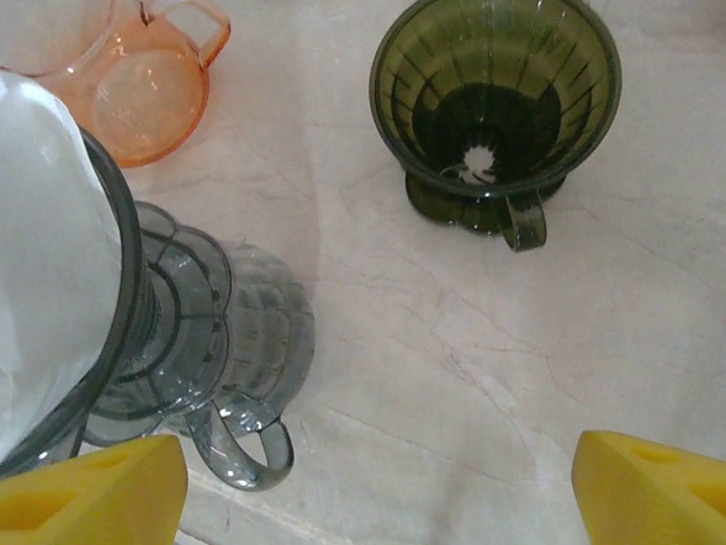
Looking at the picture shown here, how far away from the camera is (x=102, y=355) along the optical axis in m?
0.115

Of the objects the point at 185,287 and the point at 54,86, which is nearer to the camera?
the point at 185,287

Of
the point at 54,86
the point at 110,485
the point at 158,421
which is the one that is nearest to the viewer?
the point at 110,485

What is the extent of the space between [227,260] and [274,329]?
0.177ft

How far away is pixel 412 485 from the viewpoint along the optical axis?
10.06 inches

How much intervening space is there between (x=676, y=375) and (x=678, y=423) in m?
0.024

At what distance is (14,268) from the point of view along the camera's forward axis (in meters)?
0.113

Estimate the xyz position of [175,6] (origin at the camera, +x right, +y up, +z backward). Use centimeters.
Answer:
(-10.0, 14.2, -25.9)

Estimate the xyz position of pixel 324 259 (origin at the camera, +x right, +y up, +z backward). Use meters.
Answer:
(-0.023, 0.008, -0.290)

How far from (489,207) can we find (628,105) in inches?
4.14

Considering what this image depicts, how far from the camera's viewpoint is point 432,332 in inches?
10.65

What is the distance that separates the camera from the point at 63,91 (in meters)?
0.348

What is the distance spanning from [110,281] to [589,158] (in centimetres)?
25.8

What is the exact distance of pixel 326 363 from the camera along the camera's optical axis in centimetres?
27.7

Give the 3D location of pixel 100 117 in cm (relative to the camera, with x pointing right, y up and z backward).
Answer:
(-18.3, 10.8, -33.9)

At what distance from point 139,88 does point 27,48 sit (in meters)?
0.105

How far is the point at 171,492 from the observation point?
89mm

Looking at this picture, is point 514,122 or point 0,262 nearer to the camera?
point 0,262

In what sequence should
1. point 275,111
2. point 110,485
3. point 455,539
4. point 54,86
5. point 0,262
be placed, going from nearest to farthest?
point 110,485 < point 0,262 < point 455,539 < point 275,111 < point 54,86

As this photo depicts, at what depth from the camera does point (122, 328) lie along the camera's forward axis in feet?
0.381

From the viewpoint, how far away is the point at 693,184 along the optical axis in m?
0.263

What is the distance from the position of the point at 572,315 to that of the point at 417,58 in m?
0.156

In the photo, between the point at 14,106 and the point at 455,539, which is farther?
the point at 455,539
